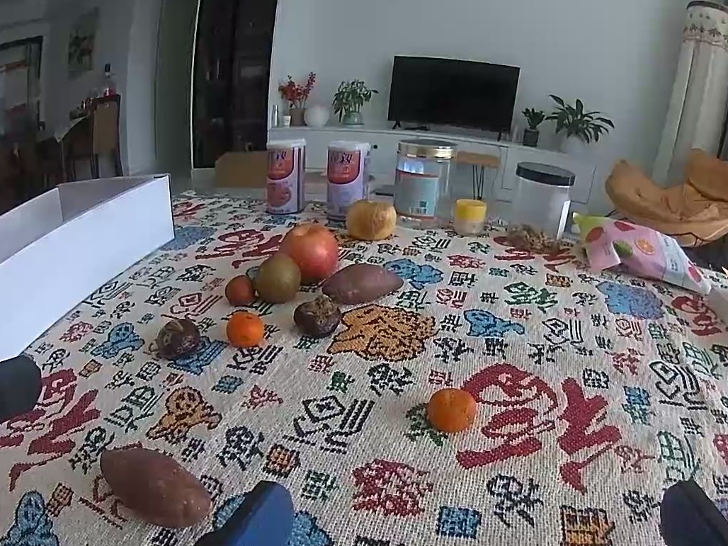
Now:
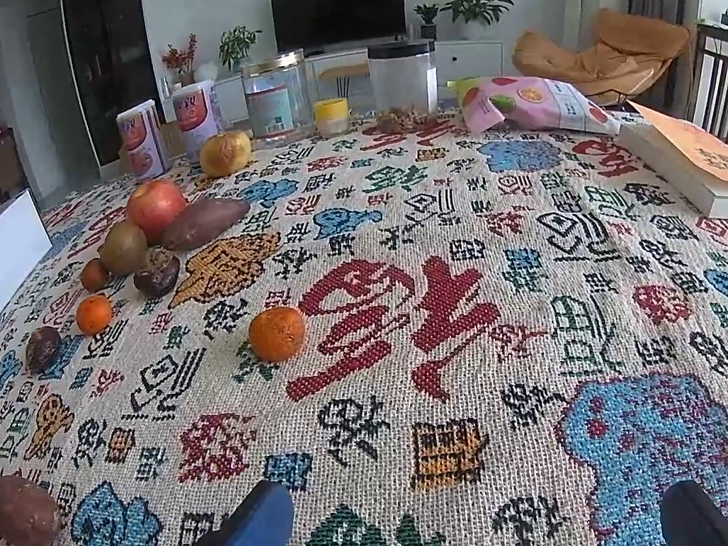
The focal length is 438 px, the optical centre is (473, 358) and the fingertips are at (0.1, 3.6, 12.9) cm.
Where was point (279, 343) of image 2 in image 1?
[458, 421]
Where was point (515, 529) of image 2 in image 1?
out of view
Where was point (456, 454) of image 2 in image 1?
[591, 532]
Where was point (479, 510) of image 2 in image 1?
out of view
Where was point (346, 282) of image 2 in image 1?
[501, 381]
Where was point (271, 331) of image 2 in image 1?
[453, 410]
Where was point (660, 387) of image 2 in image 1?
[727, 509]
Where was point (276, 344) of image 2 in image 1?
[455, 421]
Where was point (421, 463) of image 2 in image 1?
[566, 534]
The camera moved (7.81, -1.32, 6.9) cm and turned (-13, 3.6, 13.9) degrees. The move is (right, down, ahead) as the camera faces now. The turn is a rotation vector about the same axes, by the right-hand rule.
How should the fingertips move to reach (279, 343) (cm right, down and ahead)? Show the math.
Match in image 1: (458, 421)
Lens distortion: too large to triangulate
Depth ~ 22.0 cm
Right of the camera ~ -10.5 cm
Down from the camera ~ -0.8 cm
Offset = (right, down, depth) - fingertips = (-10.5, -0.8, 22.0) - (0.1, 3.6, 12.9) = (-10.6, -4.4, 9.1) cm
Is that point where the fingertips would close? no
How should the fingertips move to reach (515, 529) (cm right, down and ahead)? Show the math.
Match in image 1: out of view, so can't triangulate
Depth ~ 16.6 cm
Right of the camera ~ 1.7 cm
Down from the camera ~ 6.9 cm
Offset = (right, down, depth) - fingertips = (1.7, 6.9, 16.6) - (0.1, 3.6, 12.9) = (1.6, 3.3, 3.7) cm
Is that point where the fingertips would close? no
